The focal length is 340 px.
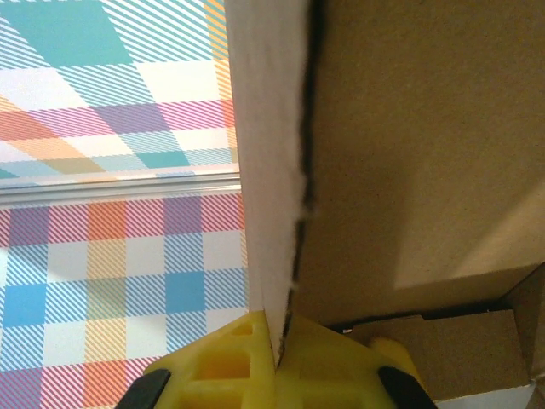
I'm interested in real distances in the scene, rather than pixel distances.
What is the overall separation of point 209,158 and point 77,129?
0.243m

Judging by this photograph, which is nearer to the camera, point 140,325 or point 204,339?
point 204,339

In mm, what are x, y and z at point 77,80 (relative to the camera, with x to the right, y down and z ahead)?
(-223, -147, 389)

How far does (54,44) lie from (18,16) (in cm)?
3.8

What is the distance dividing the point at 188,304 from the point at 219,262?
0.370 feet

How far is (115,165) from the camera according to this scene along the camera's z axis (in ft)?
2.189

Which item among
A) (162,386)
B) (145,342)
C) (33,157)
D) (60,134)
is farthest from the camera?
(145,342)

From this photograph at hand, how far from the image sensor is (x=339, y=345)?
0.072 metres

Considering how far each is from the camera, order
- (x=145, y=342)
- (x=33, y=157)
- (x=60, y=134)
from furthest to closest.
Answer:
1. (x=145, y=342)
2. (x=33, y=157)
3. (x=60, y=134)

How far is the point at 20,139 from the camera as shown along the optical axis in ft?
1.705

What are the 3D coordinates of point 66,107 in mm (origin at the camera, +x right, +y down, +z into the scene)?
(-269, -131, 443)

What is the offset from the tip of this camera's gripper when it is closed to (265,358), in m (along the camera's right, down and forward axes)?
(-0.002, -0.004, -0.025)

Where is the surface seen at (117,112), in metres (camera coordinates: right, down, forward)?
(-0.213, -0.131, 0.468)

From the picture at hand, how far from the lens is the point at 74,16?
0.297 m

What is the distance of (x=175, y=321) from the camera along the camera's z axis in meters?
0.733

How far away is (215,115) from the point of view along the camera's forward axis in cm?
50.0

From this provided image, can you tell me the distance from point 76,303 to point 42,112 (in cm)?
46.0

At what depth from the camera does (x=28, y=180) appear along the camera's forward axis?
709mm

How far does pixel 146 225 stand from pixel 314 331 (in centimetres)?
75.4

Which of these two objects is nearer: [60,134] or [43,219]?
[60,134]

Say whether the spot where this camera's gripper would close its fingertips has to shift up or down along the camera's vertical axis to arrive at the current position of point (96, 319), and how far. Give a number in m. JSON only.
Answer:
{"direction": "down", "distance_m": 0.215}

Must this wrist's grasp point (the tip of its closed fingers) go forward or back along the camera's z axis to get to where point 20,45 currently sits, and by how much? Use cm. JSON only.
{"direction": "forward", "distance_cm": 23.3}

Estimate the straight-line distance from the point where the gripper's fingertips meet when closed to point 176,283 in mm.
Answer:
703

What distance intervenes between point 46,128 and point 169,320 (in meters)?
0.454

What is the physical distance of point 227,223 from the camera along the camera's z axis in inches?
30.80

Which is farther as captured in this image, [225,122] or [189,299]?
[189,299]

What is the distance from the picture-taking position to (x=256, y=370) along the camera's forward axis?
2.50 inches
